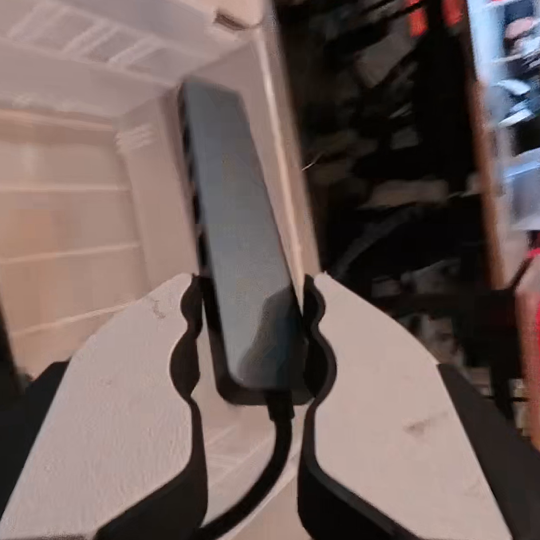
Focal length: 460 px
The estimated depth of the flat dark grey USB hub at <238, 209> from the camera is 14.1 cm.
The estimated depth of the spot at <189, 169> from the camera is 14.4 cm.
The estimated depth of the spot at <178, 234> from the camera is 31.2 cm.
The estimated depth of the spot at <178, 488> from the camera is 6.7 cm.
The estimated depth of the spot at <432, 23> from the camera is 155.2 cm.
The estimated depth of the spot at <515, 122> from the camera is 165.5 cm.
